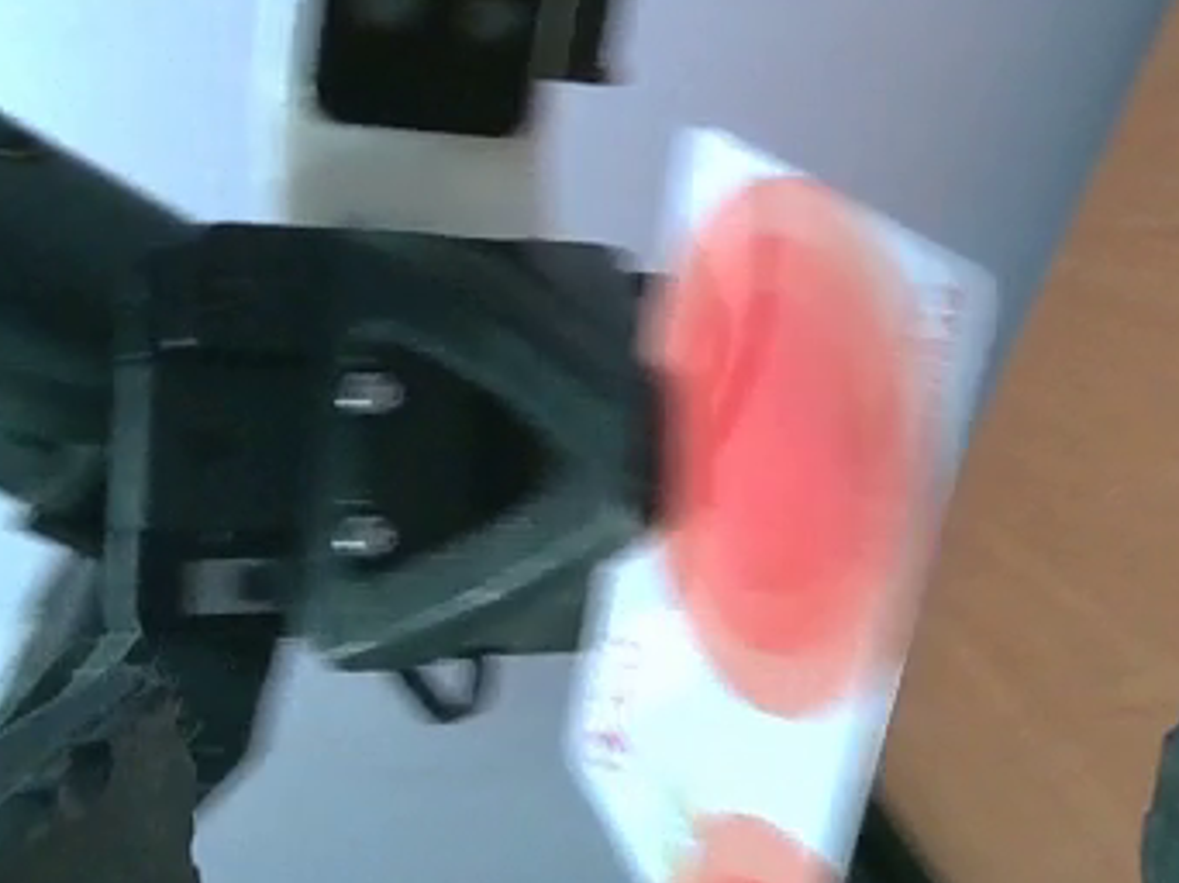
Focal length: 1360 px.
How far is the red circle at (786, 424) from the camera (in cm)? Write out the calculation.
Physical span ~ 5.2 cm
Opposite edges: (786, 177), (786, 715)
Span in the image = 715 - 177 = 538 px
Depth = focal length * physical span / span in the image = 1360 * 5.2 / 538 = 13.1 cm
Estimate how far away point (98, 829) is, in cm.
7.7
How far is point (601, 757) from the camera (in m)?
0.164
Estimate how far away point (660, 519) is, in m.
0.152
